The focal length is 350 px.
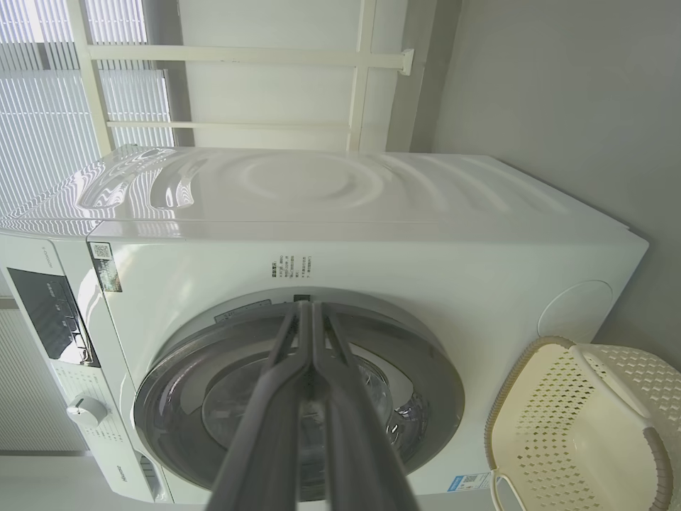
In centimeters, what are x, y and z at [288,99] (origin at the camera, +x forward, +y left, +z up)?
(133.4, 20.2, 58.1)

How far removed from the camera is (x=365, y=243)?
1.370 ft

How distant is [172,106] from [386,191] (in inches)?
43.52

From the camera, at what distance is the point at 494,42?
896 mm

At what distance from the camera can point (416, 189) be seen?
597 mm

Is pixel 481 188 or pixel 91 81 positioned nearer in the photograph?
pixel 481 188

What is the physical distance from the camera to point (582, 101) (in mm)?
640

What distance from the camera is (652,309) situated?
1.655 feet

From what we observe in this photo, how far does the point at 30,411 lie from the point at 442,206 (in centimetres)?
238.9

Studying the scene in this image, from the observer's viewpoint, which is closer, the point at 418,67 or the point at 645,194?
the point at 645,194

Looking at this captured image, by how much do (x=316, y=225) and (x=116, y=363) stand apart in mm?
339

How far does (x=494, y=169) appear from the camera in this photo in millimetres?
773

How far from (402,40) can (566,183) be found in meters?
0.897

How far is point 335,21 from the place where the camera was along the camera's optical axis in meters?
1.231

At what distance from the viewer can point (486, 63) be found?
36.44 inches

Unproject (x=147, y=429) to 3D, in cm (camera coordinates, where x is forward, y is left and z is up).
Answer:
(44.5, 27.3, -24.6)

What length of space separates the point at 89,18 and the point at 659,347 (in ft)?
5.536

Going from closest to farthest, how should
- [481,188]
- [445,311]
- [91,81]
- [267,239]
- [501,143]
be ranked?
[267,239], [445,311], [481,188], [501,143], [91,81]

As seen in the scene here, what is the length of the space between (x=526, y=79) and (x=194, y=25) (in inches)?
41.42

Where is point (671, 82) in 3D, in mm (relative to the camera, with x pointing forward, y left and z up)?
(494, -427, 223)

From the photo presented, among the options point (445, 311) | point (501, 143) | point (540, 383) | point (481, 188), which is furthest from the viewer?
point (501, 143)

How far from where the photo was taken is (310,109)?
136.1cm

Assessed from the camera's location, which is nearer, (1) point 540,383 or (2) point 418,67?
(1) point 540,383
